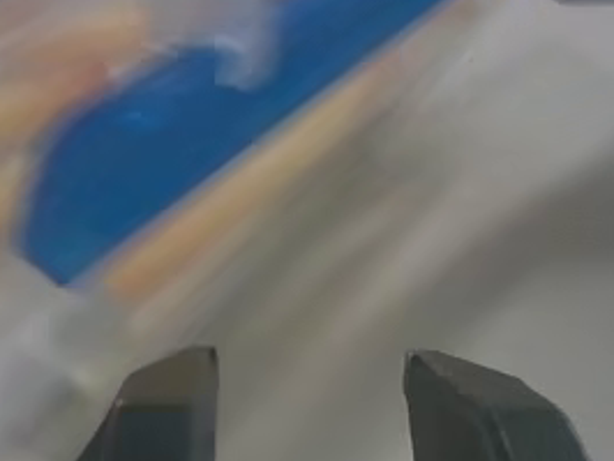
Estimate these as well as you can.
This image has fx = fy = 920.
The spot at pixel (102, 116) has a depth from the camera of 99mm.
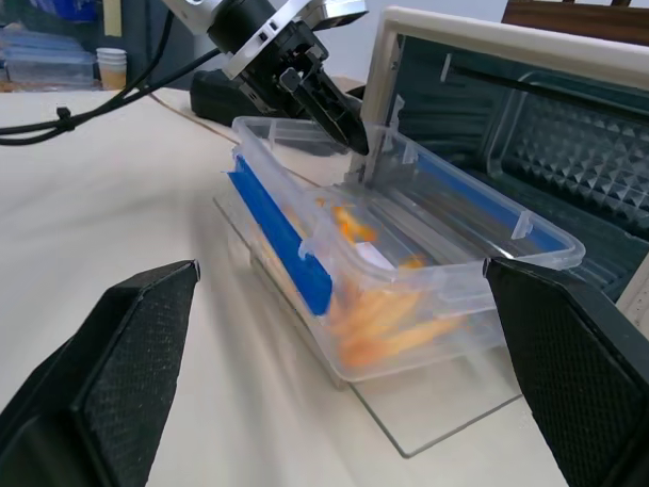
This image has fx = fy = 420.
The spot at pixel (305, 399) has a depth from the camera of 223mm.
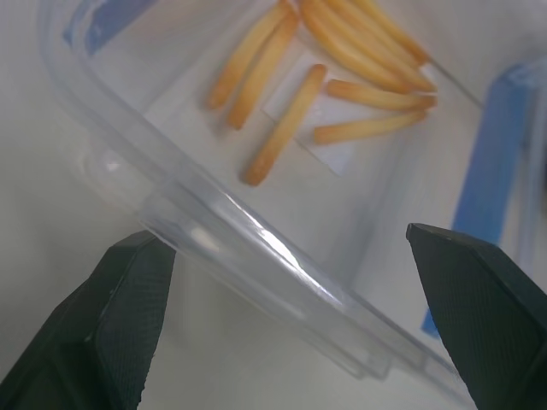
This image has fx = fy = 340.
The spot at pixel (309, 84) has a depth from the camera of 154mm.
